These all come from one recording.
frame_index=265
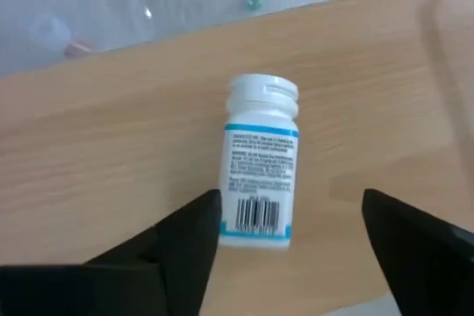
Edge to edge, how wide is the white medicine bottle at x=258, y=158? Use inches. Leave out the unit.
1.3
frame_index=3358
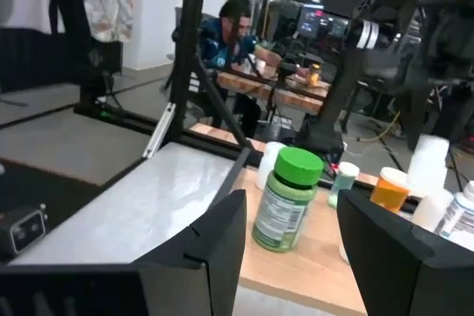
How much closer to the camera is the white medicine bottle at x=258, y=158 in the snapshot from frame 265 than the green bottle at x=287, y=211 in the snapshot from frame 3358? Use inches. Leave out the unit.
5.3
